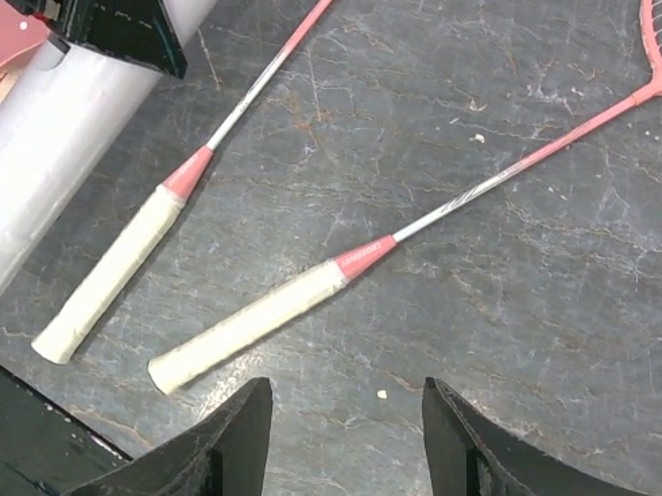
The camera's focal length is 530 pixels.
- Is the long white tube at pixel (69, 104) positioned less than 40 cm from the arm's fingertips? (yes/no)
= Yes.
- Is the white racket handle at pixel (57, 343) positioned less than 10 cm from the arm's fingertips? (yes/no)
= No.
